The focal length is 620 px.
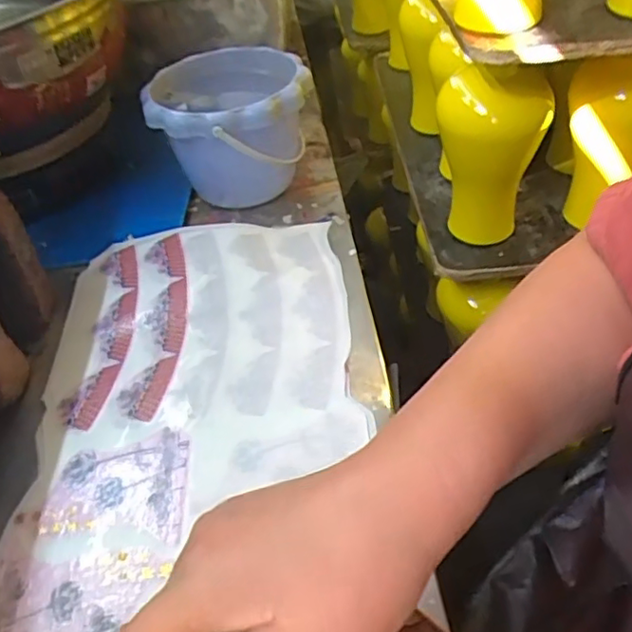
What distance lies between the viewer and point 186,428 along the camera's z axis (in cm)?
42.8

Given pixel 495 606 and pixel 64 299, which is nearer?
pixel 495 606

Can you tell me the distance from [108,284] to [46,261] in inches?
3.13

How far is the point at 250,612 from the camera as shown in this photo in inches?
8.06

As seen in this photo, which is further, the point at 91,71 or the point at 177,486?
the point at 91,71

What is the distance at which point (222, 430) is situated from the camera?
1.386 ft

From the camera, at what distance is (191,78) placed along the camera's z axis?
0.637m

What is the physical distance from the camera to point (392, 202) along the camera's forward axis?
4.249 feet

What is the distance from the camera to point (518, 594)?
0.355 m

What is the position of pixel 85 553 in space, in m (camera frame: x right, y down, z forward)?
(-0.136, 0.141, 0.368)

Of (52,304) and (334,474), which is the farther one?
(52,304)

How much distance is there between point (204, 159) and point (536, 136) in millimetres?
307

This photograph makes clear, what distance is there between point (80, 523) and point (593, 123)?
54.3 cm

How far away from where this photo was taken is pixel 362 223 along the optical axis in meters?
1.283

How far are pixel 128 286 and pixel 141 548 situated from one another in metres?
0.253

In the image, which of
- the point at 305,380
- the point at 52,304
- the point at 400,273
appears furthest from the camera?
the point at 400,273

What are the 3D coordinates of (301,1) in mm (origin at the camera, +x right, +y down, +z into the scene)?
(-54, -1144, 2263)

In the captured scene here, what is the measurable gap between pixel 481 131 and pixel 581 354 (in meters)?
0.325

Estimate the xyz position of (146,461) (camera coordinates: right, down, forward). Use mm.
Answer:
(-112, 96, 411)

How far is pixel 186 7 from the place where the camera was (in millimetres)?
760

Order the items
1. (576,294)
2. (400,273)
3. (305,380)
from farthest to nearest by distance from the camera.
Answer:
(400,273) > (305,380) > (576,294)

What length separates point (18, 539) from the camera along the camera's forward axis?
1.249 feet

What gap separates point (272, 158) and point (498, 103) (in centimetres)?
20.7
